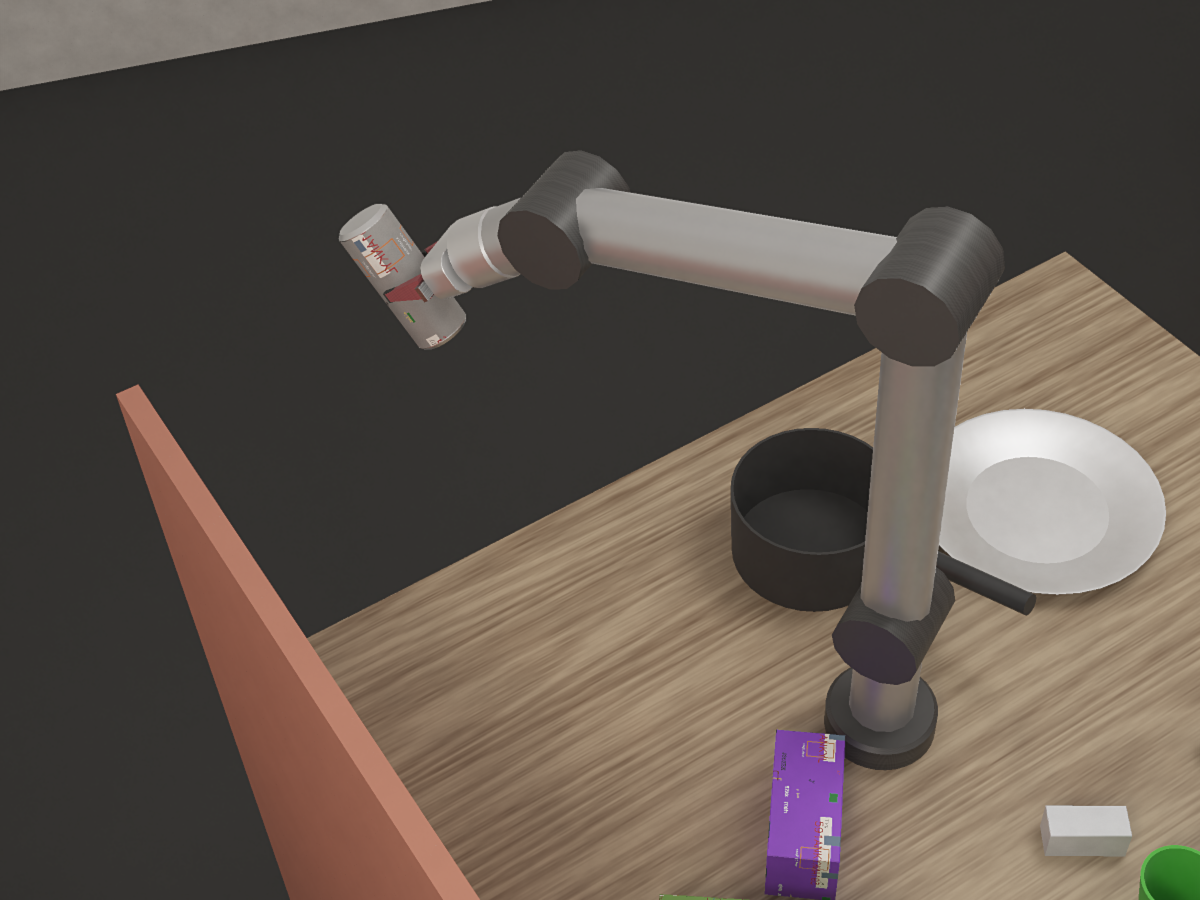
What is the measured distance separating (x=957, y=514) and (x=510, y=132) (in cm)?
175.1

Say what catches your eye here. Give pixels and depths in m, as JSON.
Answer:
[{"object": "pot", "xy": [819, 514], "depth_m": 1.888}, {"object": "block", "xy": [1085, 831], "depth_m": 1.585}]

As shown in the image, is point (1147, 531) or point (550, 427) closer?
point (1147, 531)

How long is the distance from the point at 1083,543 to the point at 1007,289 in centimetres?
39.6

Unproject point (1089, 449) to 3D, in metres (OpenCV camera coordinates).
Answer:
(0.530, -0.001, 1.923)

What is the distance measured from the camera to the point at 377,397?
2930mm

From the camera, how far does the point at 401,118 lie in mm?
3438

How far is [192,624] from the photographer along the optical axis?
2627 mm

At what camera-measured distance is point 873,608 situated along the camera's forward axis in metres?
1.542

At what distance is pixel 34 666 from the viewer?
258.7 centimetres

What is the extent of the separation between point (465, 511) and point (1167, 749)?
4.334ft

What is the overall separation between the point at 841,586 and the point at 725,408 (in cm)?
112.2

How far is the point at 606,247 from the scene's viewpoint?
1.433 metres

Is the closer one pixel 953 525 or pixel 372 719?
pixel 372 719

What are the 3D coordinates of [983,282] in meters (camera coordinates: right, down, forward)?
(0.275, -0.120, 1.274)

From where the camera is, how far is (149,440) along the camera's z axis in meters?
1.446

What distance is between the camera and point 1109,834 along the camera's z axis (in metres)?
1.582

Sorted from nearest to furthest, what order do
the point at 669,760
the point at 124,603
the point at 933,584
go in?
the point at 933,584 < the point at 669,760 < the point at 124,603
